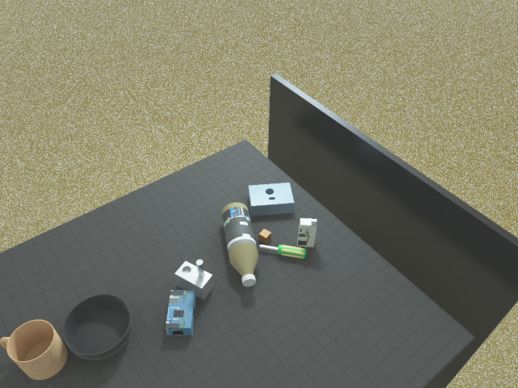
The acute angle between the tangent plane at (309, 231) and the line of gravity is 0°.
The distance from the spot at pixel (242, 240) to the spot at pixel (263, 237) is 8.4 centimetres.
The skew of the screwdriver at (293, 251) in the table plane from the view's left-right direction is 11°.
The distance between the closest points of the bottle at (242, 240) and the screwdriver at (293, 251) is 1.4 centimetres.
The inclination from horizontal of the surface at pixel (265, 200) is 2°.
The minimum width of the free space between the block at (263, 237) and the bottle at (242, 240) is 1.6 centimetres.
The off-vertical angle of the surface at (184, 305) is 90°.
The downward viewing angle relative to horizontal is 46°.
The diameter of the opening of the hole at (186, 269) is 2.0 centimetres.
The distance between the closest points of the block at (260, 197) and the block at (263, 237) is 6.4 centimetres.
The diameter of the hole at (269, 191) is 2.3 centimetres.
